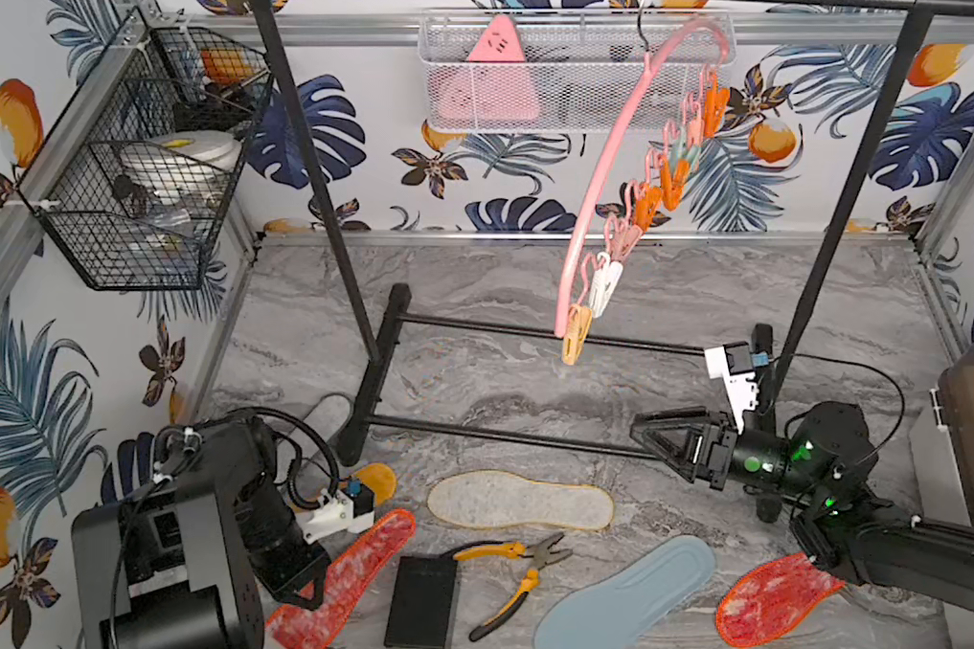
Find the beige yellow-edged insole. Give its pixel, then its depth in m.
(473, 500), 0.930 m
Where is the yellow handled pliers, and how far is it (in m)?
(544, 551), 0.884 m
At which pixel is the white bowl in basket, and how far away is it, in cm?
(187, 167), 81.3 cm
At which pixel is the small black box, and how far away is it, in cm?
(419, 622), 80.8 cm
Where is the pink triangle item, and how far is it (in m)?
(487, 87), 0.897 m
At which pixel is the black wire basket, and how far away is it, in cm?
(129, 177), 85.5 cm
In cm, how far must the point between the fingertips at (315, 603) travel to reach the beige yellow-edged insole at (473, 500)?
22.1
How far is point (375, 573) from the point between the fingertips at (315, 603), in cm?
7.5
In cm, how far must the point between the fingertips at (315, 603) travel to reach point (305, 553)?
10.3
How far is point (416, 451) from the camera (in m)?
0.98
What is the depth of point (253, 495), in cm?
71.6
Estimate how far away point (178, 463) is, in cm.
55.9
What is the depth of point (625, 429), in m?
1.01
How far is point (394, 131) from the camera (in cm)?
111.5
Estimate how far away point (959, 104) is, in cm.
107.0
